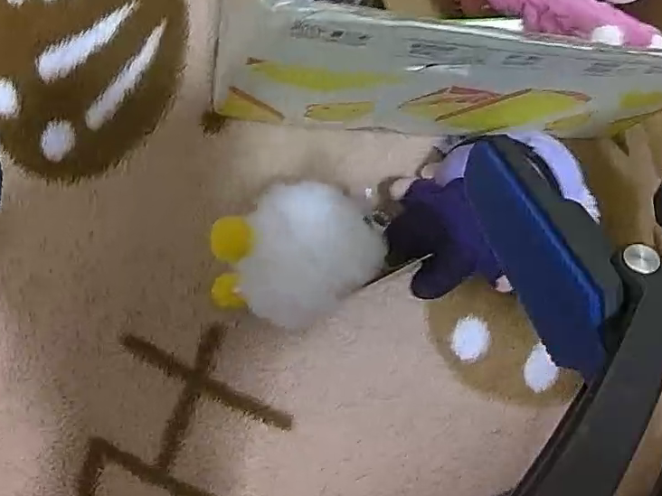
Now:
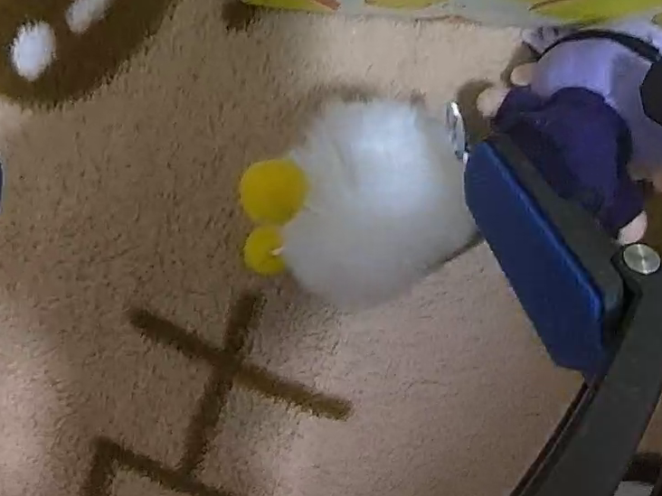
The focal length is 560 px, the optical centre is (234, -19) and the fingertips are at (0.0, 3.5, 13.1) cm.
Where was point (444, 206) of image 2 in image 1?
[352, 254]
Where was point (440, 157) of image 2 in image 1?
[357, 224]
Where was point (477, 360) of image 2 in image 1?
[397, 389]
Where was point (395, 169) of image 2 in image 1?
[323, 230]
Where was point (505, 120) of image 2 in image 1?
[409, 201]
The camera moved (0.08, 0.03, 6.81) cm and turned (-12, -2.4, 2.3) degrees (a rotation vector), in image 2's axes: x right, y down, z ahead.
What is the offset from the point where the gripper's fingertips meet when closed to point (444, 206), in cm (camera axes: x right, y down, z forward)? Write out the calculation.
Match in image 1: (352, 254)
Lens distortion: too large to triangulate
Estimated depth ≈ 12.1 cm
Right of the camera ≈ 5.1 cm
Down from the camera ≈ 5.5 cm
From the fingertips = (right, down, depth) - fingertips = (5.1, 5.5, 12.1) - (0.0, 3.5, 13.1) = (5.1, 2.0, -1.0) cm
Would the fingertips close on that exact spot? no
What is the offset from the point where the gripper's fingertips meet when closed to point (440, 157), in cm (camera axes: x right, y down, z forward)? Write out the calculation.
Match in image 1: (357, 224)
Lens distortion: too large to triangulate
Estimated depth ≈ 12.7 cm
Right of the camera ≈ 5.1 cm
Down from the camera ≈ 4.4 cm
From the fingertips = (right, down, depth) - fingertips = (5.1, 4.4, 12.7) - (0.0, 3.5, 13.1) = (5.1, 0.9, -0.4) cm
Would the fingertips close on that exact spot? no
